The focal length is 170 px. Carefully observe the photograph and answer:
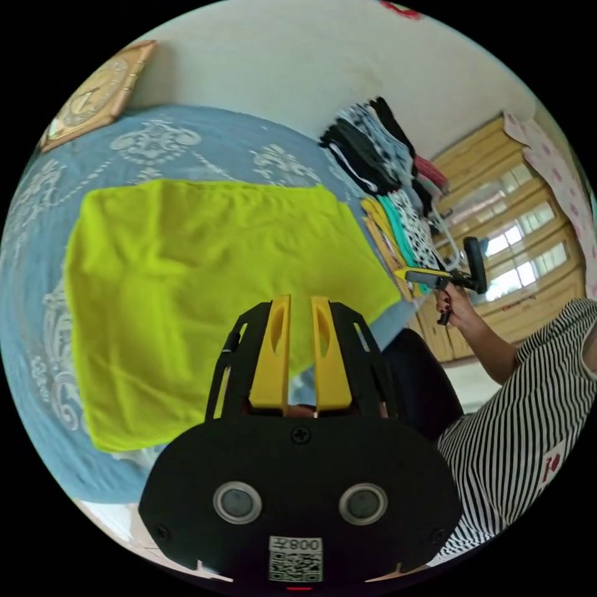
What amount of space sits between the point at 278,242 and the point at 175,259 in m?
0.20

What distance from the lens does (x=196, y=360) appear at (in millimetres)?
179

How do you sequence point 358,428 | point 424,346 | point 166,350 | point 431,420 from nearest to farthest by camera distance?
point 358,428, point 166,350, point 431,420, point 424,346

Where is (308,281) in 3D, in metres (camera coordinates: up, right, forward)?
(0.045, 0.011, 0.344)

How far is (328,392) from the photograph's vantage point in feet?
0.22

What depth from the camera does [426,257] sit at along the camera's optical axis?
21.46 inches

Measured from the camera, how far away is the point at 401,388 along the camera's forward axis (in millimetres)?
451

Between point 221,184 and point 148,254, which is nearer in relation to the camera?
point 148,254

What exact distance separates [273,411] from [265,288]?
231mm

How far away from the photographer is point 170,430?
5.52 inches

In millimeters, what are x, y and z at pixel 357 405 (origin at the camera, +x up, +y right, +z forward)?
(-40, 22, 60)

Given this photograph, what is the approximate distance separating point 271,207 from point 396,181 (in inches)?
32.60

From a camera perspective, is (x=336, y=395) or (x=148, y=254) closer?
(x=336, y=395)

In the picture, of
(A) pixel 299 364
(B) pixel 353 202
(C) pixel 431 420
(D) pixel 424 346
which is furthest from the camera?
(B) pixel 353 202

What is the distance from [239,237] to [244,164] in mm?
301

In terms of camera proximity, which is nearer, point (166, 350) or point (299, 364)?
point (166, 350)

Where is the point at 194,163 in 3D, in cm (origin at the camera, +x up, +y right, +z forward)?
(34.0, -26.2, 29.2)

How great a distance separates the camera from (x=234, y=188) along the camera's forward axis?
0.32m

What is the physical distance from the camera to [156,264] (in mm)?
169

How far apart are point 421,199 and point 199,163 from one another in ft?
4.89

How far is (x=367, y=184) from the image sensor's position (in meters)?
0.70

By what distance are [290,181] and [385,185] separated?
0.56 metres

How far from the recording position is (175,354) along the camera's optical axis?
16.3 centimetres
